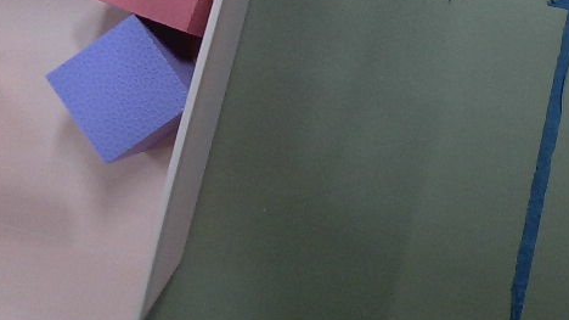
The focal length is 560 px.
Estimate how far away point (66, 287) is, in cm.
33.2
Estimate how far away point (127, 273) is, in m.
0.37
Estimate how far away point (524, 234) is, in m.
0.37
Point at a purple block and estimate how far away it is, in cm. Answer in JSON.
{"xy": [124, 85], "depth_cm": 31.3}
